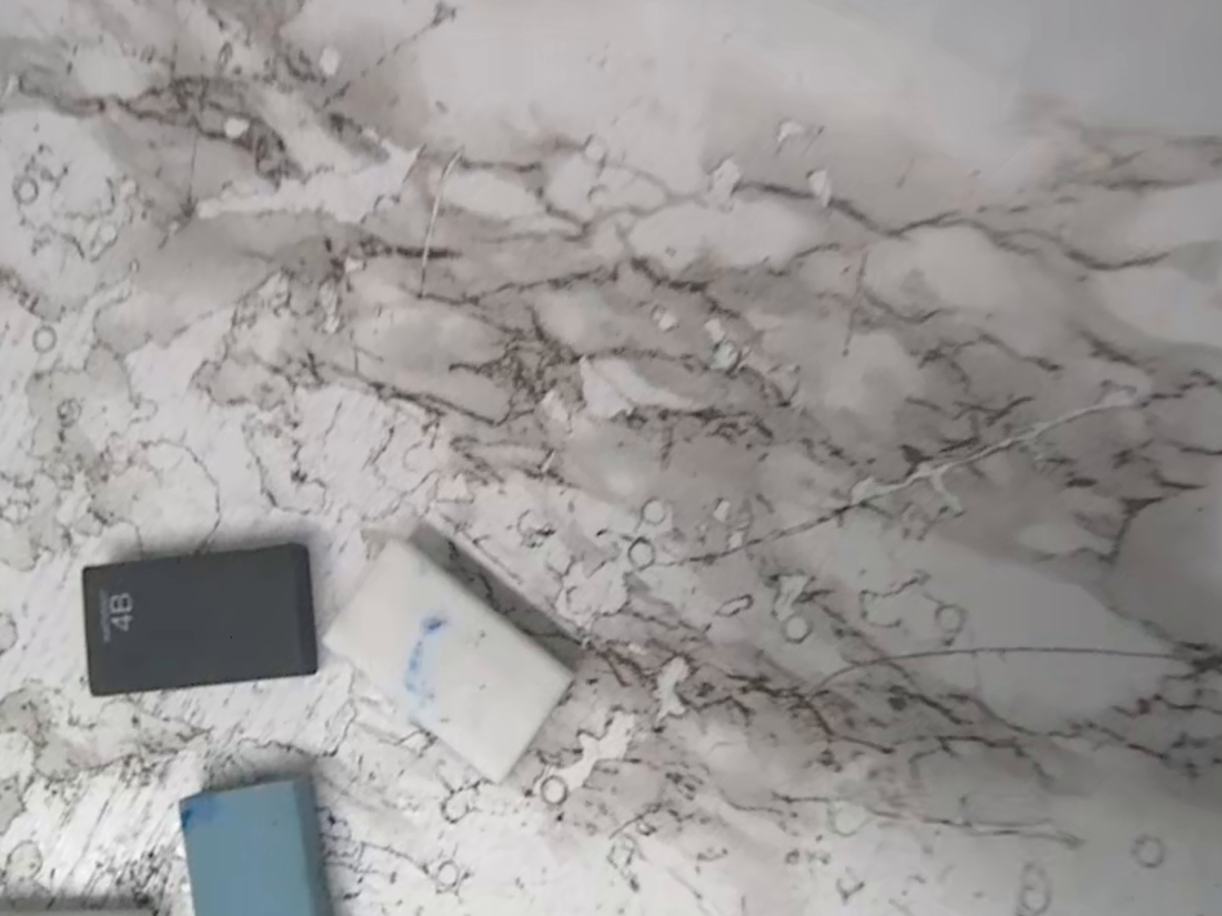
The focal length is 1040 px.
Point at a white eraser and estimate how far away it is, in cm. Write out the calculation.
Position in the image: (418, 635)
Opposite edges: (357, 589), (537, 731)
Size in pixels = sqrt((537 - 357)^2 + (731 - 589)^2) = 229 px
Real size: about 4.4 cm
Depth = focal length * real size / size in pixels = 1040 * 4.4 / 229 = 20.0 cm
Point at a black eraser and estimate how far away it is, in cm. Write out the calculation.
Position in the image: (192, 623)
Opposite edges: (86, 630), (312, 608)
Size in pixels = sqrt((312 - 86)^2 + (630 - 608)^2) = 227 px
Real size: about 4.7 cm
Depth = focal length * real size / size in pixels = 1040 * 4.7 / 227 = 21.5 cm
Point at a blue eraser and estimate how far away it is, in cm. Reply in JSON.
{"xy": [254, 833], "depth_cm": 20.5}
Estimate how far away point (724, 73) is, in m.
0.212
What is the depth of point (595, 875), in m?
0.207
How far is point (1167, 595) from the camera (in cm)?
19.8
